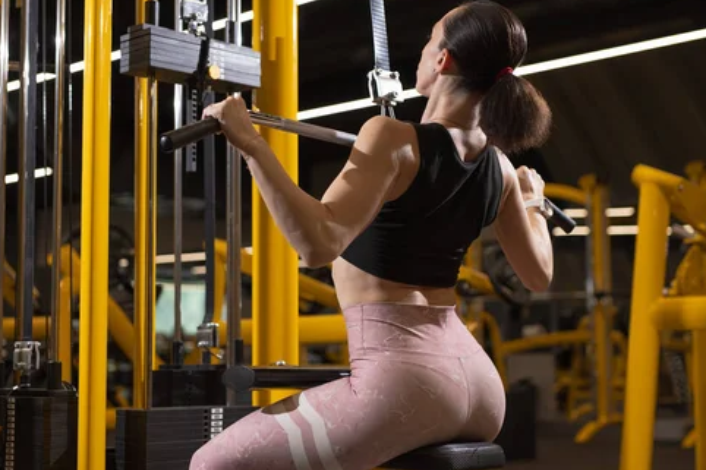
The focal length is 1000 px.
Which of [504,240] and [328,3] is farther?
[328,3]

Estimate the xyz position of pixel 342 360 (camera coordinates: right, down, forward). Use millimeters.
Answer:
(-94, 1074, 8517)

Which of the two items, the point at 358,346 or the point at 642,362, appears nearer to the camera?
the point at 358,346

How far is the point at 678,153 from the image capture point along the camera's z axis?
9.45 m

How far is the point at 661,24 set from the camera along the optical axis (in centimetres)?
747

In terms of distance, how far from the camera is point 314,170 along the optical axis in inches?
357

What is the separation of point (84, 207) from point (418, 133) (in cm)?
105

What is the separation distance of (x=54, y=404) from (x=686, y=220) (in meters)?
2.29

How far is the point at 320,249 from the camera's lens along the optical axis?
5.17 feet

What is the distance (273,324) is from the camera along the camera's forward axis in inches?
106

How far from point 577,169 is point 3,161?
7937mm

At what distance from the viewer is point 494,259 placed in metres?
6.59

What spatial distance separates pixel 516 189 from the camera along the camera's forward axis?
1976 mm

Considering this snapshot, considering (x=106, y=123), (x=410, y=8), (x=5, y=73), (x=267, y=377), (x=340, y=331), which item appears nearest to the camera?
(x=267, y=377)

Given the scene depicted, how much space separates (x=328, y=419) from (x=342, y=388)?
2.5 inches

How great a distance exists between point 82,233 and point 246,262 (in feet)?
10.4

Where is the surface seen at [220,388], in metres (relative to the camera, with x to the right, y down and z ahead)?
(-0.34, 0.40, 2.58)

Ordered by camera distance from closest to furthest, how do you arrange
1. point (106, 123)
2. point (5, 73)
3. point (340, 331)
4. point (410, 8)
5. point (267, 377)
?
point (267, 377) < point (106, 123) < point (5, 73) < point (340, 331) < point (410, 8)

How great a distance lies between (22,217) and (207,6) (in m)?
0.86

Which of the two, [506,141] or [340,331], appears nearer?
[506,141]

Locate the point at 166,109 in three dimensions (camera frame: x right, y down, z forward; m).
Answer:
(-1.80, -1.21, 9.55)

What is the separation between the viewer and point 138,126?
251 centimetres

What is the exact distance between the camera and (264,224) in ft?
8.96
